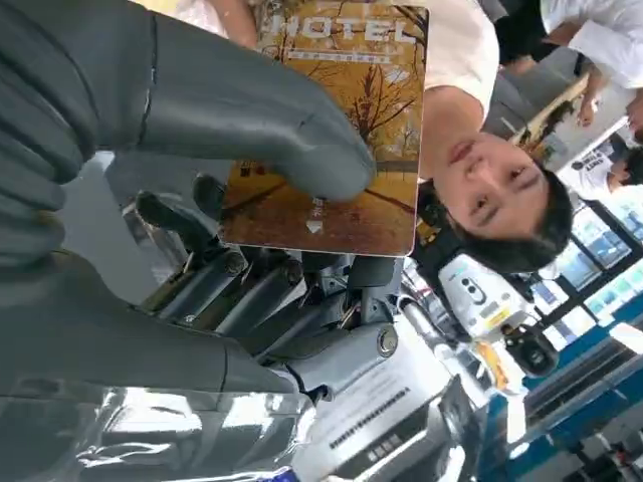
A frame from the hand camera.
Find the depth of the card at pixel (x=392, y=121).
0.13 m
Estimate depth: the spot at pixel (x=510, y=114).
2.38 m
What's the camera's distance to the spot at pixel (x=533, y=145)?
2.61 m
Of the spot at pixel (x=587, y=90) and the spot at pixel (x=401, y=90), which has the smaller depth?
The spot at pixel (x=401, y=90)
Does the gap between the lens and the spot at pixel (x=397, y=140) exceed 0.2 m? True or false?
False
How far into the scene is the spot at pixel (x=624, y=47), counting from the camera?
1.60 m
Let me know the depth of the spot at pixel (x=432, y=264).
1.96 m
